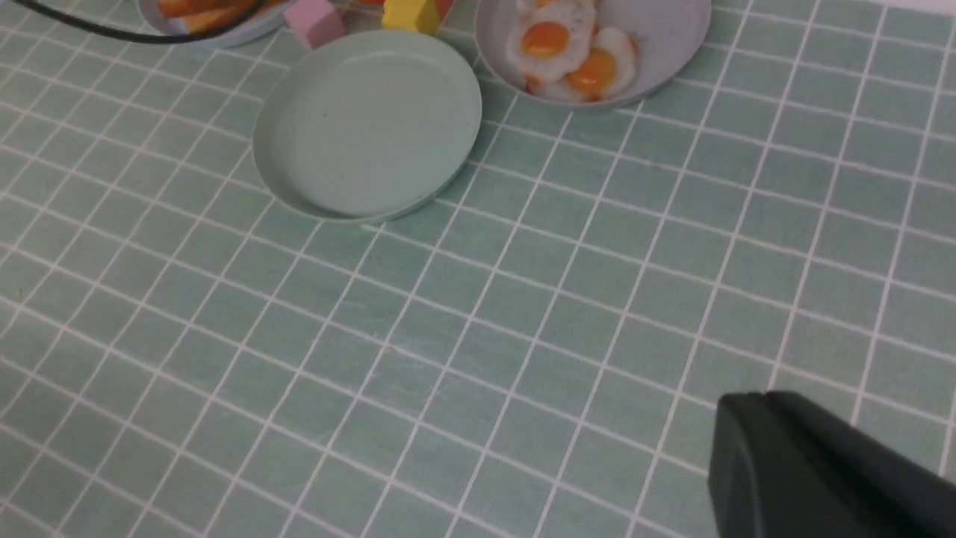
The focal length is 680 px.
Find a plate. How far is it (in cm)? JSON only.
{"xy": [370, 116], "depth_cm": 56.0}
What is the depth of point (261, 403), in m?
0.466
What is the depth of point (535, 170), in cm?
51.3
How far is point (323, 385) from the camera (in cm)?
46.4
